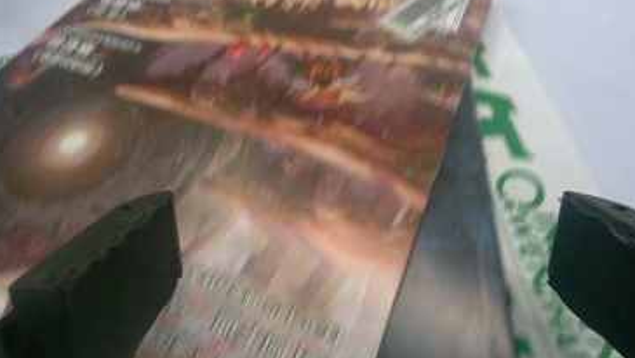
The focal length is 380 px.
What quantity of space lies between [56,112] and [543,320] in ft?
0.585

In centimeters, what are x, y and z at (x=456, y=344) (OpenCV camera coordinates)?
(3.5, 4.2, 9.4)

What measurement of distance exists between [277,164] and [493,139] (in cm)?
7.9

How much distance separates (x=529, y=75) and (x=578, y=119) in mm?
31

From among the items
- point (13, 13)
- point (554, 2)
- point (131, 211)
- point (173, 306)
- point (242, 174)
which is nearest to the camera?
point (131, 211)

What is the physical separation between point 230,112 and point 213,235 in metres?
0.048

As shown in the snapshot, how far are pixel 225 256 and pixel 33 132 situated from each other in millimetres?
93

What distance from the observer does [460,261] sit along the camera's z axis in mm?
105

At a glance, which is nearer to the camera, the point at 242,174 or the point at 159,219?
the point at 159,219

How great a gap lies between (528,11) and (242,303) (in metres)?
0.208

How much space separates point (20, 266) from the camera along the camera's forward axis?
0.363ft

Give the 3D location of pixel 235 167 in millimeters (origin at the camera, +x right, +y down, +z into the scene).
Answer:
(-26, -4, 123)

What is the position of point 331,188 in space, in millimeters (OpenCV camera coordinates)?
(4, 3, 115)

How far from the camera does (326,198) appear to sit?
0.113 metres

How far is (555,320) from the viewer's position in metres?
0.101

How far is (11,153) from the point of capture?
0.136 metres

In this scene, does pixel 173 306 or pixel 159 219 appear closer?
pixel 159 219

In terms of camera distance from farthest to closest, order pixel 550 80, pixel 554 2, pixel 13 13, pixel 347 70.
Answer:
1. pixel 13 13
2. pixel 554 2
3. pixel 550 80
4. pixel 347 70

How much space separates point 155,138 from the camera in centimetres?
13.3

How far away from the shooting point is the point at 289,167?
0.395 ft

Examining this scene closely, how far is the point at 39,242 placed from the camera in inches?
4.51

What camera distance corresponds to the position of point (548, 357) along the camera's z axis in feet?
0.316

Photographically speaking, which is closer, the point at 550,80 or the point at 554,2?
the point at 550,80
